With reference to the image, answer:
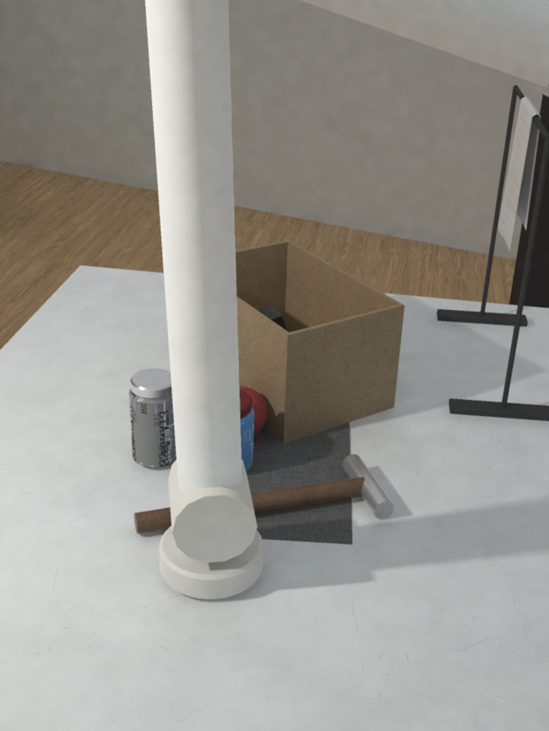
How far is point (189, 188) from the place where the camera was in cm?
83.1

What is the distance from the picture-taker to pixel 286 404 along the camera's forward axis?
1.286 m

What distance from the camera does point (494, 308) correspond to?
5.749 ft

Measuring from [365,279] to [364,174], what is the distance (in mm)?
614

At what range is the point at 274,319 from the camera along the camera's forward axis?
4.607 feet

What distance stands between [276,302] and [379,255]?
2299 mm

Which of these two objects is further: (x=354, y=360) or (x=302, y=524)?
(x=354, y=360)

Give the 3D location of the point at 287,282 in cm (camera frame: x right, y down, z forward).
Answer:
(2.2, -14.0, 157.5)

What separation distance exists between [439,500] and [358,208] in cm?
297.1

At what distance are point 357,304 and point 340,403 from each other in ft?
0.552

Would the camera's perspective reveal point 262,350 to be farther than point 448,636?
Yes

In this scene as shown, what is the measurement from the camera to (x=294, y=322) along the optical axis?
158.8 cm

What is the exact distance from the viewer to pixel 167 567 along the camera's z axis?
1033 mm

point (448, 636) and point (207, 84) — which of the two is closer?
point (207, 84)

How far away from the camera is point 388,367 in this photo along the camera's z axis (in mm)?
1368

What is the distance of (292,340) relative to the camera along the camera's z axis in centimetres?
124.3

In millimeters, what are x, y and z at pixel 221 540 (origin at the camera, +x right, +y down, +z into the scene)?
(-56, 188, 1003)
